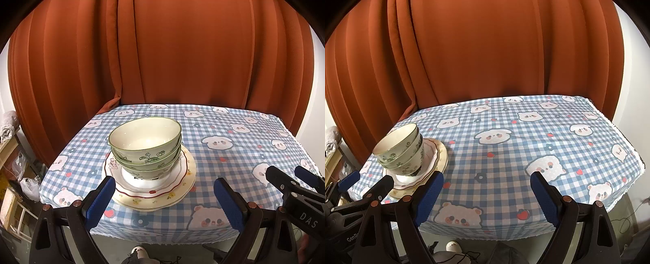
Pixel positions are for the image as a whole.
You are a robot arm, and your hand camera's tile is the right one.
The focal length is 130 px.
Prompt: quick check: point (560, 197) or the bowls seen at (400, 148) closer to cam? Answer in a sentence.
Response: Comparing how far point (560, 197) and the bowls seen at (400, 148) are from the camera, the nearer is point (560, 197).

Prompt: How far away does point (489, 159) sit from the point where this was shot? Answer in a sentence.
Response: The camera sees point (489, 159) at a depth of 33 cm.

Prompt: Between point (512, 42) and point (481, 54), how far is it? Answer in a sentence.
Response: A straight line from point (481, 54) to point (512, 42) would be 16 cm long.

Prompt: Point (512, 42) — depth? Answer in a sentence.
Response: The photo places point (512, 42) at a depth of 45 cm.

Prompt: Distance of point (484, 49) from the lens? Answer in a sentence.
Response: The depth at point (484, 49) is 48 cm.

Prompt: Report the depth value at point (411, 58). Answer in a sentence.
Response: In this image, the depth of point (411, 58) is roughly 45 cm.

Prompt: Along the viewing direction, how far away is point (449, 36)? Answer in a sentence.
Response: In this image, the depth of point (449, 36) is roughly 42 cm.

